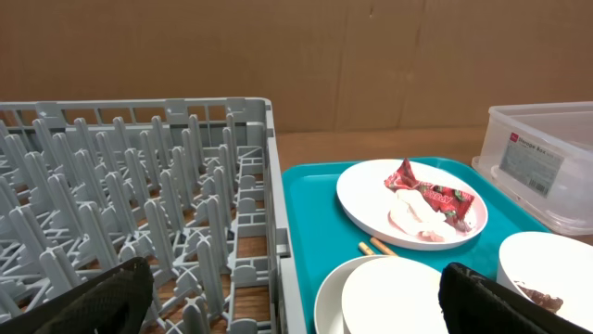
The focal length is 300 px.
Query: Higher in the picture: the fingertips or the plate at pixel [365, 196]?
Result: The plate at pixel [365, 196].
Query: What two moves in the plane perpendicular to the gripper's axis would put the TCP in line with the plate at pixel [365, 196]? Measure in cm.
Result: Right by 9.0 centimetres and down by 13.6 centimetres.
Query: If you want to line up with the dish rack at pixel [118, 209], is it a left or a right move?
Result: Left.
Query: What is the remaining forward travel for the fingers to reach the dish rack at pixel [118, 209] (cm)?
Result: 19.5 centimetres.
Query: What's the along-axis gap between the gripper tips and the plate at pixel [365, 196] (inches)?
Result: 10.6 inches.
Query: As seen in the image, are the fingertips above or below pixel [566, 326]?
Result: Above.
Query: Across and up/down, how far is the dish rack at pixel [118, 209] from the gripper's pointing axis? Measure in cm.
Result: Left by 19.0 centimetres and down by 10.7 centimetres.
